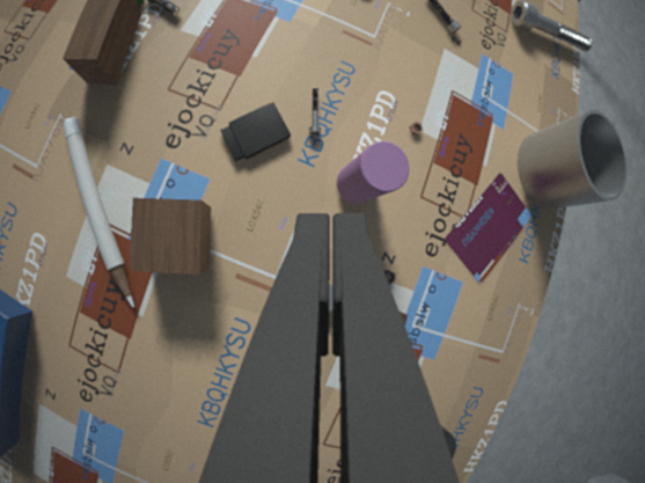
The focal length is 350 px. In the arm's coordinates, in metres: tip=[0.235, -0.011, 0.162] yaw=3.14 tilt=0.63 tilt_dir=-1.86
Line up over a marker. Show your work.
Marker: at (95, 205)
Spot straight below the gripper: (286, 241)
Error right in the image ≈ -0.138 m
Error up in the image ≈ 0.021 m
Image right, in the arm's axes = (cos(yaw), sin(yaw)) = (cos(3.14), sin(3.14)) = (-1.000, 0.002)
Image up, in the arm's axes = (-sin(yaw), cos(yaw)) = (-0.002, -1.000)
Move = error right × image right + error up × image up = -0.138 × (-1.000, 0.002) + 0.021 × (-0.002, -1.000) = (0.138, -0.021) m
Target = tip + move = (0.235, -0.011) + (0.138, -0.021) = (0.373, -0.032) m
Length of the move = √(0.138² + (-0.021)²) = 0.140 m
Lined up already (within 0.02 m)? 0.140 ≥ 0.02, so no
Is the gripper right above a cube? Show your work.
Cube: at (170, 235)
Spot straight below the gripper: (286, 241)
Error right in the image ≈ -0.071 m
Error up in the image ≈ 0.002 m
Image right, in the arm's axes = (cos(yaw), sin(yaw)) = (cos(3.14), sin(3.14)) = (-1.000, 0.002)
Image up, in the arm's axes = (-sin(yaw), cos(yaw)) = (-0.002, -1.000)
Move = error right × image right + error up × image up = -0.071 × (-1.000, 0.002) + 0.002 × (-0.002, -1.000) = (0.071, -0.002) m
Target = tip + move = (0.235, -0.011) + (0.071, -0.002) = (0.306, -0.013) m
Length of the move = √(0.071² + (-0.002)²) = 0.071 m
Lined up (within 0.02 m)? 0.071 ≥ 0.02, so no
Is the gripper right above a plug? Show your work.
Plug: at (255, 132)
Spot straight below the gripper: (286, 241)
Error right in the image ≈ -0.024 m
Error up in the image ≈ 0.076 m
Image right, in the arm's axes = (cos(yaw), sin(yaw)) = (cos(3.14), sin(3.14)) = (-1.000, 0.002)
Image up, in the arm's axes = (-sin(yaw), cos(yaw)) = (-0.002, -1.000)
Move = error right × image right + error up × image up = -0.024 × (-1.000, 0.002) + 0.076 × (-0.002, -1.000) = (0.024, -0.076) m
Target = tip + move = (0.235, -0.011) + (0.024, -0.076) = (0.259, -0.087) m
Length of the move = √(0.024² + (-0.076)²) = 0.080 m
Lined up (within 0.02 m)? 0.080 ≥ 0.02, so no
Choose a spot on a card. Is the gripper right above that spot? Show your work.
Card: at (489, 228)
Spot straight below the gripper: (286, 241)
Error right in the image ≈ 0.170 m
Error up in the image ≈ 0.009 m
Image right, in the arm's axes = (cos(yaw), sin(yaw)) = (cos(3.14), sin(3.14)) = (-1.000, 0.002)
Image up, in the arm's axes = (-sin(yaw), cos(yaw)) = (-0.002, -1.000)
Move = error right × image right + error up × image up = 0.170 × (-1.000, 0.002) + 0.009 × (-0.002, -1.000) = (-0.170, -0.009) m
Target = tip + move = (0.235, -0.011) + (-0.170, -0.009) = (0.065, -0.020) m
Length of the move = √((-0.170)² + (-0.009)²) = 0.170 m
Lined up (within 0.02 m)? 0.170 ≥ 0.02, so no
